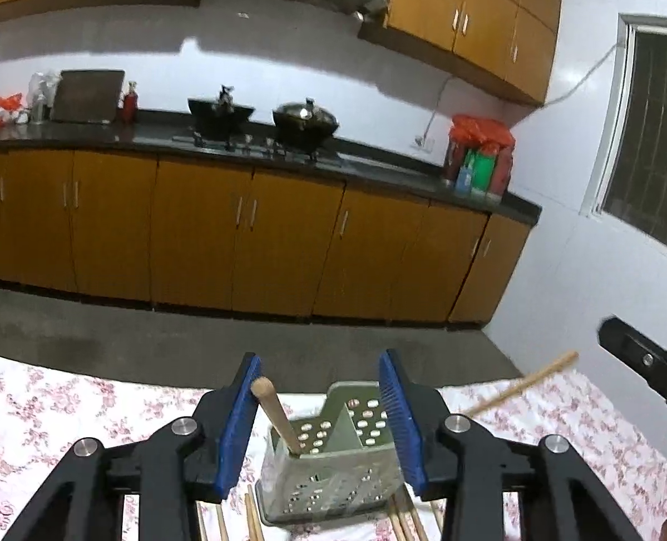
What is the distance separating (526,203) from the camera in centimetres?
182.4

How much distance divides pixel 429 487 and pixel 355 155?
1.986 m

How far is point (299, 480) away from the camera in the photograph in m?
0.215

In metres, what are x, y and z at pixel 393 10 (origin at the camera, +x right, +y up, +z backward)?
(0.295, 1.225, -1.257)

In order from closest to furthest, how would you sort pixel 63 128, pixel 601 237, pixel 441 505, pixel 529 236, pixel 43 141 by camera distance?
pixel 441 505 → pixel 43 141 → pixel 63 128 → pixel 601 237 → pixel 529 236

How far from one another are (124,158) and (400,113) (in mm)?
1518

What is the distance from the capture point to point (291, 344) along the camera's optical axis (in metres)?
1.529

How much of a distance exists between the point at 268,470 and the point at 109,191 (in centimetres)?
130.9

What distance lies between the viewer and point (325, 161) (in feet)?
4.925

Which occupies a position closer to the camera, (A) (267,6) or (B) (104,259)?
(B) (104,259)

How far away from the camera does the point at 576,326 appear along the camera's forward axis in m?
1.431

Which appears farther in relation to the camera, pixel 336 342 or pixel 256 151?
pixel 336 342

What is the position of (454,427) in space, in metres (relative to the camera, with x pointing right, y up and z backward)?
(0.032, -0.041, -0.080)

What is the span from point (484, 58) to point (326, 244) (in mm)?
1330

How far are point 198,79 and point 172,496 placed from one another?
6.272 ft

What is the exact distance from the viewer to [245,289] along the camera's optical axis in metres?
1.505

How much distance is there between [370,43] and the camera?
163.7cm

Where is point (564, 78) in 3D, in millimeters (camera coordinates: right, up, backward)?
(1405, 1157, -1471)

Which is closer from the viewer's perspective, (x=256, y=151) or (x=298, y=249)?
(x=256, y=151)

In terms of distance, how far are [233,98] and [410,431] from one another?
1.874 metres

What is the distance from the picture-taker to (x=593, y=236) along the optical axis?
1380 mm

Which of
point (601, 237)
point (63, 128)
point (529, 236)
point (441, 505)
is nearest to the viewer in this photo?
point (441, 505)

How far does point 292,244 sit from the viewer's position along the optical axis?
146.0 centimetres
